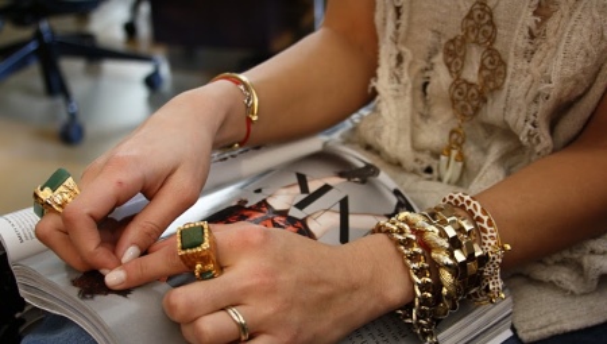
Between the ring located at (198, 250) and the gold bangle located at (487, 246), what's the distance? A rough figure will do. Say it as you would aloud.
Twenty centimetres.
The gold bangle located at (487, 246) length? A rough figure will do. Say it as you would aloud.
Eight centimetres.
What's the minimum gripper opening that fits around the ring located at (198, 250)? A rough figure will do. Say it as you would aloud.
Two centimetres.
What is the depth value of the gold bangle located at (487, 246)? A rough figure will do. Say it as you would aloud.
Sixty-three centimetres.
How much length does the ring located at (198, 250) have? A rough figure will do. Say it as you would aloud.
Four centimetres.
